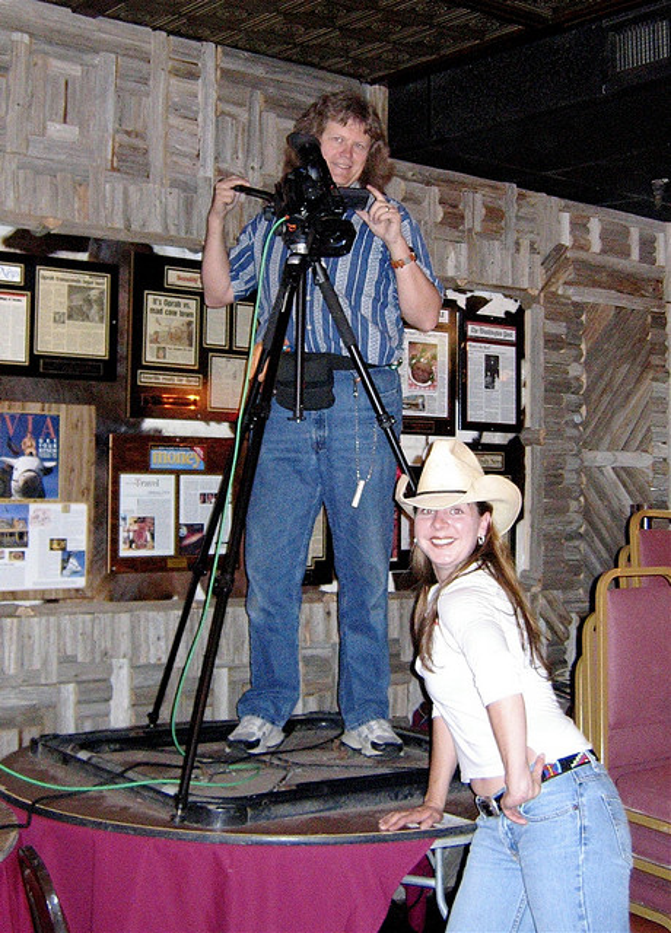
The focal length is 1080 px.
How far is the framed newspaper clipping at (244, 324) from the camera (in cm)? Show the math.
Opposite edges: (244, 302), (240, 352)
True size ≈ 17.7 cm
Size in pixels = sqrt((244 - 240)^2 + (352 - 302)^2) = 50 px
Distance from the camera = focal length * true size / size in pixels = 1080 * 17.7 / 50 = 382.3 cm
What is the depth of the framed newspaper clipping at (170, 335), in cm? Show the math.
Opposite edges: (170, 294), (170, 367)
True size ≈ 24.8 cm
Size in pixels = 367 - 294 = 73 px
Distance from the camera = focal length * true size / size in pixels = 1080 * 24.8 / 73 = 366.9 cm
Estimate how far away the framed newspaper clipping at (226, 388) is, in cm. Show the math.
Opposite edges: (228, 354), (223, 415)
True size ≈ 21.2 cm
Size in pixels = sqrt((228 - 223)^2 + (415 - 354)^2) = 61 px
Distance from the camera = focal length * true size / size in pixels = 1080 * 21.2 / 61 = 375.3 cm
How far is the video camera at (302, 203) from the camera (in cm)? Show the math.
Opposite edges: (234, 187), (370, 199)
True size ≈ 32.4 cm
Size in pixels = sqrt((370 - 234)^2 + (199 - 187)^2) = 137 px
Distance from the camera = focal length * true size / size in pixels = 1080 * 32.4 / 137 = 255.4 cm
